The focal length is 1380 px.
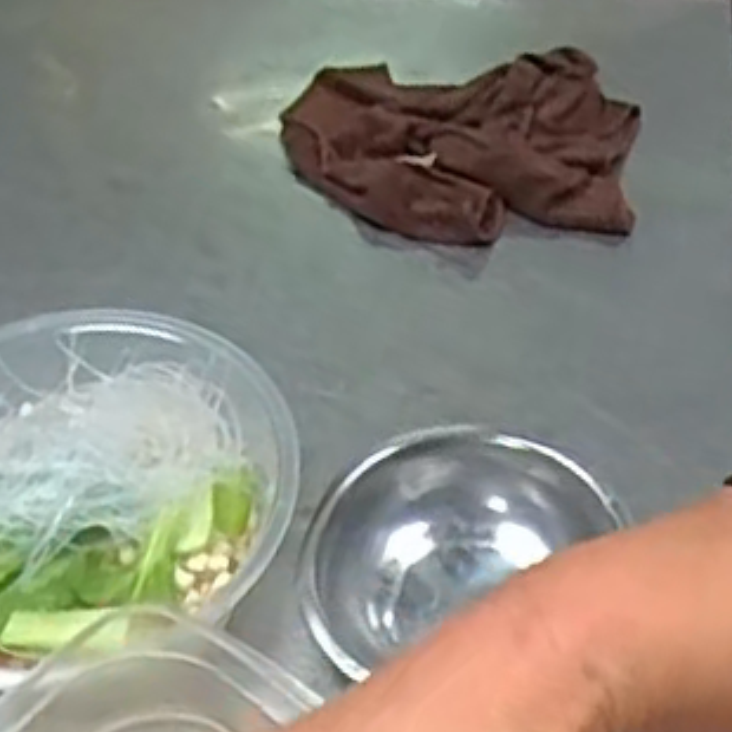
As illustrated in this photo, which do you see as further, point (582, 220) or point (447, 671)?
point (582, 220)

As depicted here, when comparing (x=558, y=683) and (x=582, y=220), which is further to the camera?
(x=582, y=220)

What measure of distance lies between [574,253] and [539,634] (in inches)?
16.45

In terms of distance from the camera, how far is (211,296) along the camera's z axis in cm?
69.1

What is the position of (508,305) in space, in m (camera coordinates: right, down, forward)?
(0.071, -0.030, 0.677)

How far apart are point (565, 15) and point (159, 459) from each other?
0.501 metres

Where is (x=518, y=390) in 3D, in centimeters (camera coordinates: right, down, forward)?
(7.2, 1.2, 64.4)

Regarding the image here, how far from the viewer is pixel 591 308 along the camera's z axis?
0.675m

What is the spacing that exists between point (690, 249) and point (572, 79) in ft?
0.465

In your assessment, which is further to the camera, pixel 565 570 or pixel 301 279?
pixel 301 279

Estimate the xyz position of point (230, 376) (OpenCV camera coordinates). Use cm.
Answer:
(-5.5, 0.4, 57.0)

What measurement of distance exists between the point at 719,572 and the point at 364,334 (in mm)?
366

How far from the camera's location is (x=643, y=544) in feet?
1.079

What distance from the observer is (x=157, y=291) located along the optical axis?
27.41 inches

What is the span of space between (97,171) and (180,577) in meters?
0.301

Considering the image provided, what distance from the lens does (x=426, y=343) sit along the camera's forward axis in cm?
65.7

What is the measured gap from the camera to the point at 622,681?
11.99 inches

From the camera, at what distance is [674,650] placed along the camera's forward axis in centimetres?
30.6

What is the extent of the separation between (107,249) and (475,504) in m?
0.251

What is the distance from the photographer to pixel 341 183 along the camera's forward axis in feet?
2.411

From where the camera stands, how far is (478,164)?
2.368ft
